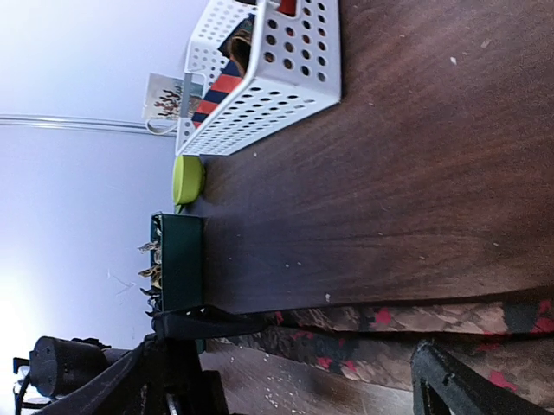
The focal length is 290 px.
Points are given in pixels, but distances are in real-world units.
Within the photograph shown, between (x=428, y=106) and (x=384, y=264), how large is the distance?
10.5 cm

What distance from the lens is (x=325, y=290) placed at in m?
0.235

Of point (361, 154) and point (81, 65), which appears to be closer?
point (361, 154)

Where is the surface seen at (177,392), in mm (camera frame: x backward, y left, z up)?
(-197, 86, -153)

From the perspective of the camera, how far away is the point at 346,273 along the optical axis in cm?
21.5

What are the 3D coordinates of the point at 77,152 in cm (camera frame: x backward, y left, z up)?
(-79.0, 66.6, 17.3)

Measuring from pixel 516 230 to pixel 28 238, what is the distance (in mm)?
1046

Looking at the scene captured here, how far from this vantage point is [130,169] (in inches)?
34.44

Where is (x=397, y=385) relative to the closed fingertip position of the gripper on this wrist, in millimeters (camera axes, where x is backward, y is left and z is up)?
(-51, -68, -53)

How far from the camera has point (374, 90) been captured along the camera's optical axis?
196 millimetres

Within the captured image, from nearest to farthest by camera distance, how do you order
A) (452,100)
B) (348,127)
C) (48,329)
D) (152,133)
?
(452,100)
(348,127)
(48,329)
(152,133)

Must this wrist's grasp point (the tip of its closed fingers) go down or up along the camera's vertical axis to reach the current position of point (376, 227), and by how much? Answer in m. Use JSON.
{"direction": "up", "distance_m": 0.040}

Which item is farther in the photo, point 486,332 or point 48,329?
point 48,329

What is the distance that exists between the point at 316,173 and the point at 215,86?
0.482 ft

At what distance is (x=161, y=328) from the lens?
0.700 feet

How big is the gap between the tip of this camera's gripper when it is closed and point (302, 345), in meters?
0.161

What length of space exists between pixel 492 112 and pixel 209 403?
311 millimetres

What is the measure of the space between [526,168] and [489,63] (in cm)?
6.1

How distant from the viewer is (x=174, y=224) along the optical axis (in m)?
0.521

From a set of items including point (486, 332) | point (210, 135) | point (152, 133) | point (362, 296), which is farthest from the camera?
point (152, 133)

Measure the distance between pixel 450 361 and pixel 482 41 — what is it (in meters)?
0.161

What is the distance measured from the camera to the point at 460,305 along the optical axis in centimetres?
13.2

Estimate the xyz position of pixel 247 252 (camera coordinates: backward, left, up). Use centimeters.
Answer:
(-37.3, 4.4, -6.0)

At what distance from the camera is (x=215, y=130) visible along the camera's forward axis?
0.303 meters

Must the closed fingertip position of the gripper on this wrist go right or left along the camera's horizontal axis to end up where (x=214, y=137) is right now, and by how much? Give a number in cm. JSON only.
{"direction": "left", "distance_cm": 8.1}

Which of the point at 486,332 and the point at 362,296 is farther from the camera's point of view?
the point at 362,296

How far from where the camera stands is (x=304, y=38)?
0.201m
